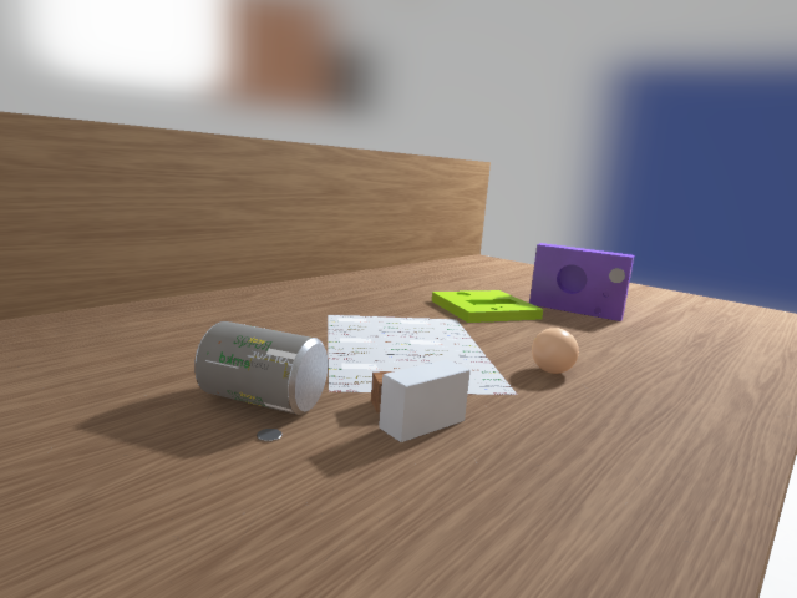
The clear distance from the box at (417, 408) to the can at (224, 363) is 7 centimetres.
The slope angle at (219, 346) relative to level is 50°.
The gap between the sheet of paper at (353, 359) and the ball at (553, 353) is 5 centimetres.
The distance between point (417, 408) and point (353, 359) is 21 centimetres.
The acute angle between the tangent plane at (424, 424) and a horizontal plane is 90°.
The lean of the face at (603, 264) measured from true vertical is 0°.
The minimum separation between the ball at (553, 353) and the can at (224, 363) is 27 centimetres.
